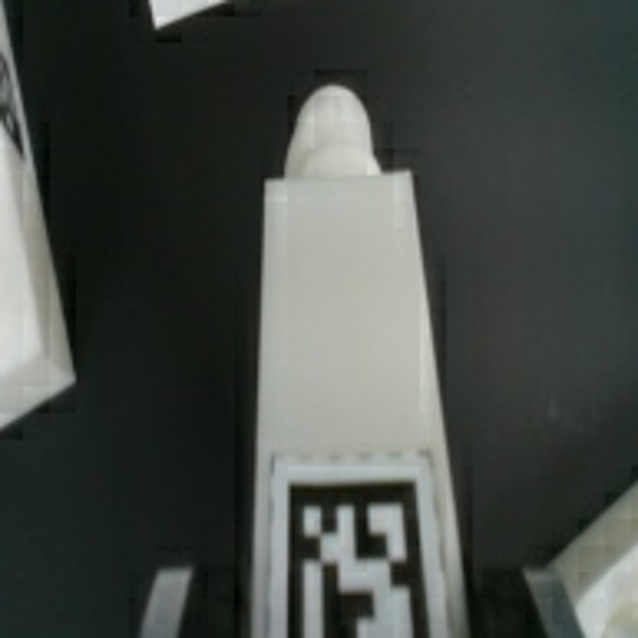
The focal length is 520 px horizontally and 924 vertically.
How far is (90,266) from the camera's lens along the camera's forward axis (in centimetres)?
16.4

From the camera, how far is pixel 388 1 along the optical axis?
193 millimetres

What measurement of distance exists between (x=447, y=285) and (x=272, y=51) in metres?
0.077

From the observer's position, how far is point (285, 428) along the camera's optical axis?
0.084m

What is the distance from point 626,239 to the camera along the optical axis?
7.74 inches

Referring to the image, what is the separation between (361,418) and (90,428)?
108 mm

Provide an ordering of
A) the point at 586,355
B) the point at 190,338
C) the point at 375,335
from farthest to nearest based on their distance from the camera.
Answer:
the point at 586,355
the point at 190,338
the point at 375,335

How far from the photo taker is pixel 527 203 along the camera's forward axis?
0.629 ft

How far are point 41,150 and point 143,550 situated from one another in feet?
0.256

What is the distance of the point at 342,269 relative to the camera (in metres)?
0.094

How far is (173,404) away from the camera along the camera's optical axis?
0.538 ft

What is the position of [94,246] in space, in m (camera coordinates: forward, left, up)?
(0.165, 0.071, 0.013)

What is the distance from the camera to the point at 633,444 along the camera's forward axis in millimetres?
187

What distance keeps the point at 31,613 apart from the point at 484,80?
18.1 centimetres

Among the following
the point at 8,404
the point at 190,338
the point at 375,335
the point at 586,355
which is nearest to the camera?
the point at 375,335

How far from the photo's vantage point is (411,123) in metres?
0.188

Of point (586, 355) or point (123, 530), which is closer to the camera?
point (123, 530)

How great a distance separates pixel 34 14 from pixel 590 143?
0.198m

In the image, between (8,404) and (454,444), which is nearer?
(8,404)

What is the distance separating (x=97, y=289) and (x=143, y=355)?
0.061 ft

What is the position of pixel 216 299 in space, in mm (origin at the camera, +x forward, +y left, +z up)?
(170, 33, 4)

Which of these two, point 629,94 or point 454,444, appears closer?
point 454,444

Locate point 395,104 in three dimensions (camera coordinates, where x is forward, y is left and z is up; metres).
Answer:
(0.188, -0.027, 0.043)
